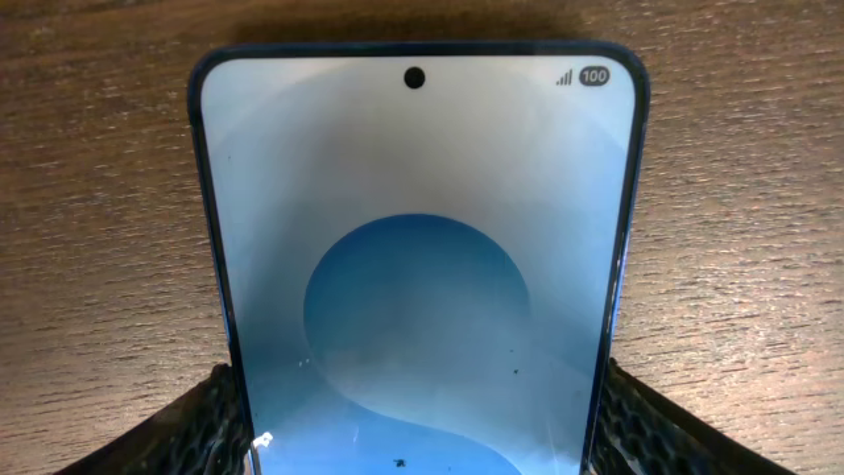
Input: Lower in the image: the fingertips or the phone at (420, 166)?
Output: the fingertips
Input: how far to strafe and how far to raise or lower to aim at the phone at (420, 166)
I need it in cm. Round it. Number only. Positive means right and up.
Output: [0, 5]
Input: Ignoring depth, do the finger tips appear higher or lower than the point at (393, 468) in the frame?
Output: higher
